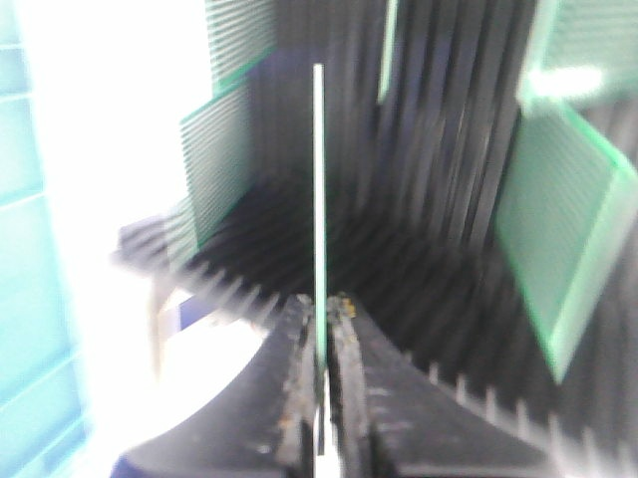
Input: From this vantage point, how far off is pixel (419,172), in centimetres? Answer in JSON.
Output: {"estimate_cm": 22.5}
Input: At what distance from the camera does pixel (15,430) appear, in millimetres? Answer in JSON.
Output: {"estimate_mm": 354}
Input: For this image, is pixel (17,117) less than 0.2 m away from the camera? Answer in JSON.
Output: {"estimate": false}
